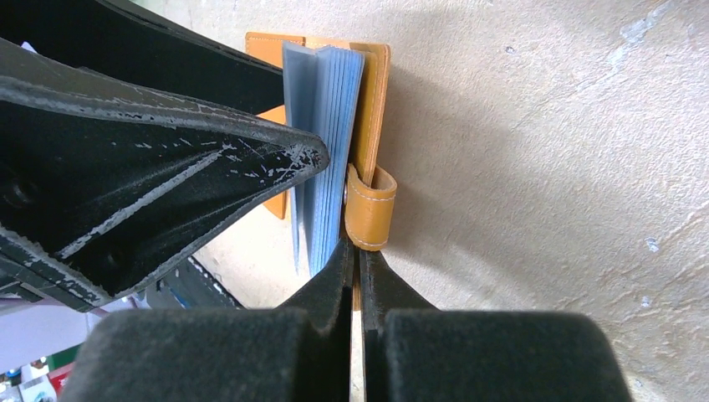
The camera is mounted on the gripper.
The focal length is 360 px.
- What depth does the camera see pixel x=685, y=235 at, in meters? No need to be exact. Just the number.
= 0.11
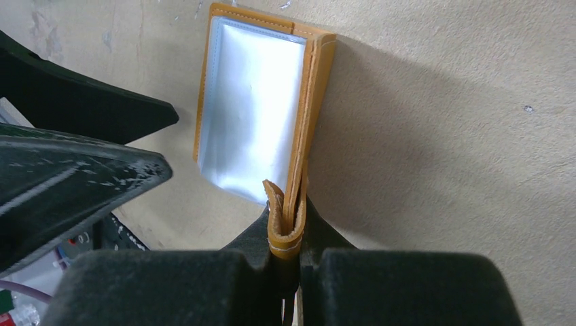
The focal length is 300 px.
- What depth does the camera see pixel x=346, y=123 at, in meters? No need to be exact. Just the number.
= 0.15
